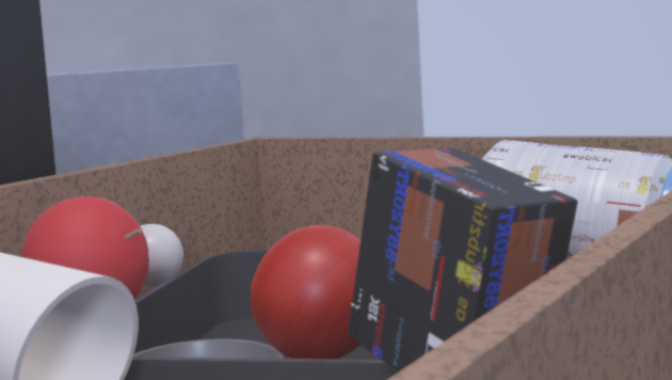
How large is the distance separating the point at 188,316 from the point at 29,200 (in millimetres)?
123

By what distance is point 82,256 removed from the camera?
1.703ft

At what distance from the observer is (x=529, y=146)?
574 millimetres

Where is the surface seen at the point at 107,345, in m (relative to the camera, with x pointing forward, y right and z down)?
(0.449, -0.100, 0.068)

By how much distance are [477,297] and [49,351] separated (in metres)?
0.204

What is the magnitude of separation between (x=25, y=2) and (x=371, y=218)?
410 millimetres

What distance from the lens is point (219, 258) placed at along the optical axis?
70.2cm

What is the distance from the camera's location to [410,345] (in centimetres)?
39.3

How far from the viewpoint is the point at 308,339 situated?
508mm

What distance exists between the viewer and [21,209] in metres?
0.615

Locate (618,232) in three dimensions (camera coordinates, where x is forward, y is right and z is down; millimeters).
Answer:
(365, 102, 15)

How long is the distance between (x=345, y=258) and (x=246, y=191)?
12.20 inches

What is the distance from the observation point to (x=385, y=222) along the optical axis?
0.401 metres

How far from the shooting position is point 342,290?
19.87 inches

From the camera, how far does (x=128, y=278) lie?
534 millimetres

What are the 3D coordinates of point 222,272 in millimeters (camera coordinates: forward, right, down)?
(704, -78, 57)
